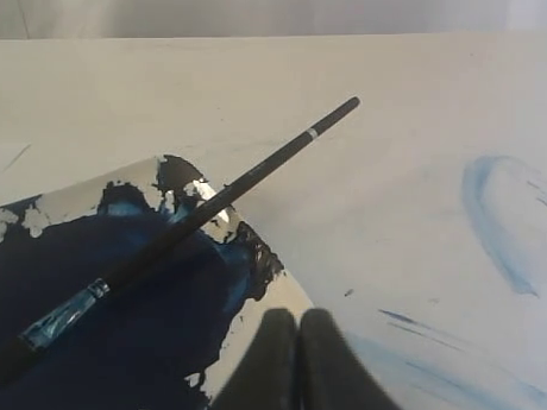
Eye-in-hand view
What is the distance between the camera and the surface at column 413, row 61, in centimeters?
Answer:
Depth: 62.8cm.
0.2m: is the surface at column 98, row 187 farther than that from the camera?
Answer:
yep
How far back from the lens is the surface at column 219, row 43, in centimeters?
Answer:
Around 70.6cm.
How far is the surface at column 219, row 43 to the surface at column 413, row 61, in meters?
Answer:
Roughly 0.233m in a straight line.
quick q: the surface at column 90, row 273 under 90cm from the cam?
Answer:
yep
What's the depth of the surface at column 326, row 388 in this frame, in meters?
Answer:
0.086m or so.
